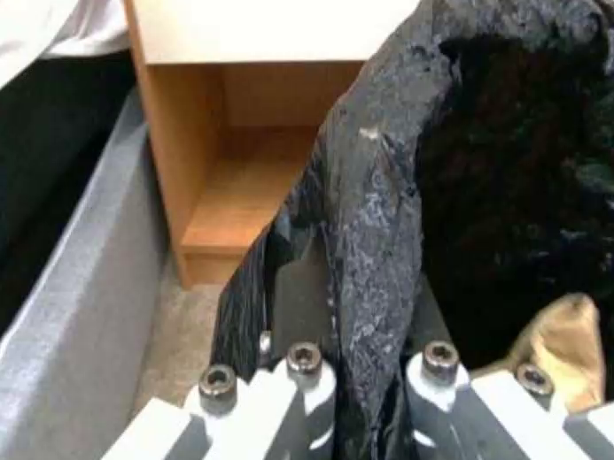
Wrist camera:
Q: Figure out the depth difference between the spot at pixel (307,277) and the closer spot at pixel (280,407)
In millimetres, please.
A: 39
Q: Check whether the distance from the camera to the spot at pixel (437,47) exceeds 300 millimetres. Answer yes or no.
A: No.
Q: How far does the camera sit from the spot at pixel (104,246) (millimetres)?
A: 470
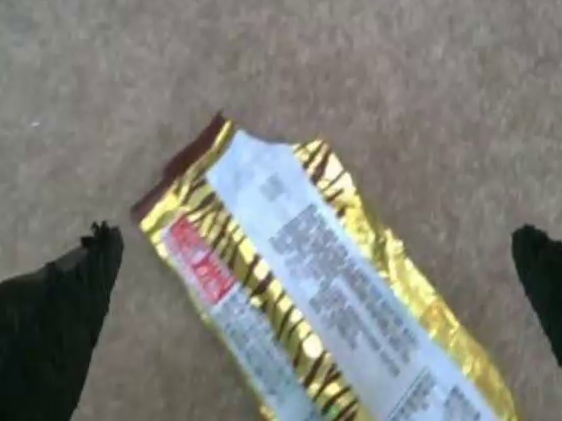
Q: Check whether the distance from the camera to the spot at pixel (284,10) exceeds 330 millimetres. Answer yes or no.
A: No.
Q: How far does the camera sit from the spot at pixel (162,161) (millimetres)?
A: 212
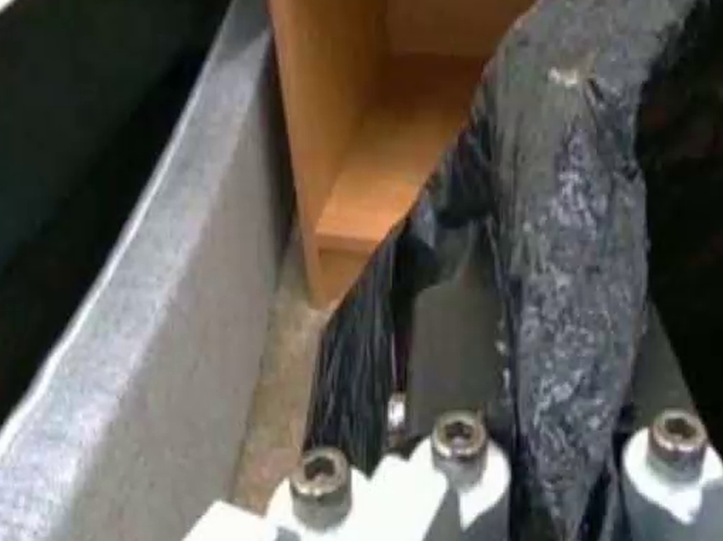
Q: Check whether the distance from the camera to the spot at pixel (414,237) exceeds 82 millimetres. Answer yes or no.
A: Yes.
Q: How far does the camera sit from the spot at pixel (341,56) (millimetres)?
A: 684
